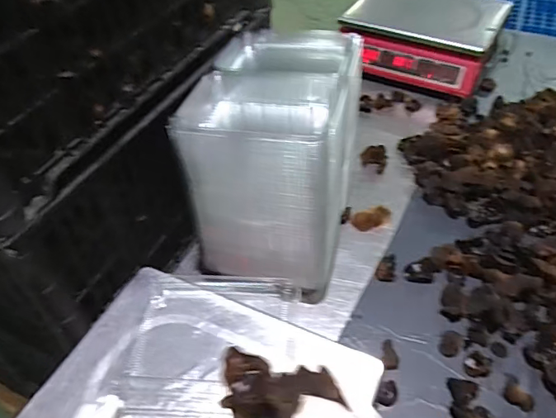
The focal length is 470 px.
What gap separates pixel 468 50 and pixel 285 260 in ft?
1.828

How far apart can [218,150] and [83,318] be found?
263mm

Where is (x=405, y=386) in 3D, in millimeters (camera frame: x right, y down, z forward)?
(148, 205, 544)

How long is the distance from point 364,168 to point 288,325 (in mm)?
384

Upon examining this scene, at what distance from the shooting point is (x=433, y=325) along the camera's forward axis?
596mm

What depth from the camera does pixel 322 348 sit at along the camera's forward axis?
1.517 feet

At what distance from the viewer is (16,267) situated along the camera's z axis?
0.450m

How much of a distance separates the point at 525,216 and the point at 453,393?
11.93 inches

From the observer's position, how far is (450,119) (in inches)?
33.47

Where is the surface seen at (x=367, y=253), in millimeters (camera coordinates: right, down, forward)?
(128, 63, 674)

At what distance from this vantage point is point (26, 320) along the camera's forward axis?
2.137 ft

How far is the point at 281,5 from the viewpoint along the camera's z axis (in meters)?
2.717

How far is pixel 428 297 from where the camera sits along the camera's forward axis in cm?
62.1

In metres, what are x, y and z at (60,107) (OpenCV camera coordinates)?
(-0.210, -0.097, 0.453)

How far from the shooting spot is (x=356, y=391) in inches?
17.12

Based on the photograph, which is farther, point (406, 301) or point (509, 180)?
point (509, 180)

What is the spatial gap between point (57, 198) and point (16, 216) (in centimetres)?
4.3

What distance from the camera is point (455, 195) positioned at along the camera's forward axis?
2.321 ft

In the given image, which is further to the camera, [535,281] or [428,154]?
[428,154]

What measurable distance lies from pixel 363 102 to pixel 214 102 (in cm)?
41.6

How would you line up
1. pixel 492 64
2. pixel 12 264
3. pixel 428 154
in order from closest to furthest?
1. pixel 12 264
2. pixel 428 154
3. pixel 492 64

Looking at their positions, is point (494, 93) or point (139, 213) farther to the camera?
point (494, 93)

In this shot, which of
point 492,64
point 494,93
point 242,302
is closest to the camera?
point 242,302
